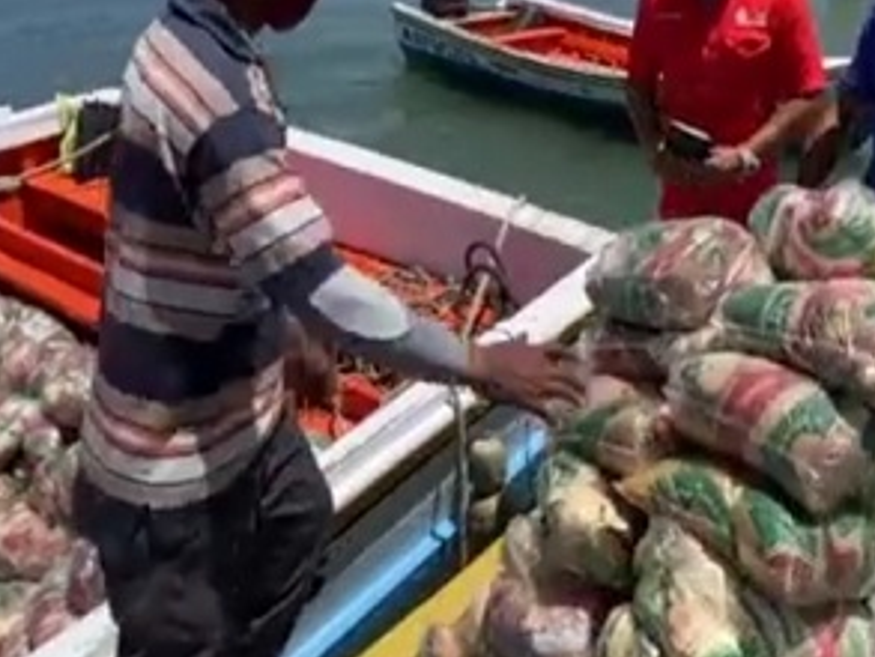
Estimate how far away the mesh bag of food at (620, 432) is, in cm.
200.0
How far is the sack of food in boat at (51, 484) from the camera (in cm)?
382.0
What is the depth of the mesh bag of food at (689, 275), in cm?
203.9
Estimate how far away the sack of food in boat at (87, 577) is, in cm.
315.5
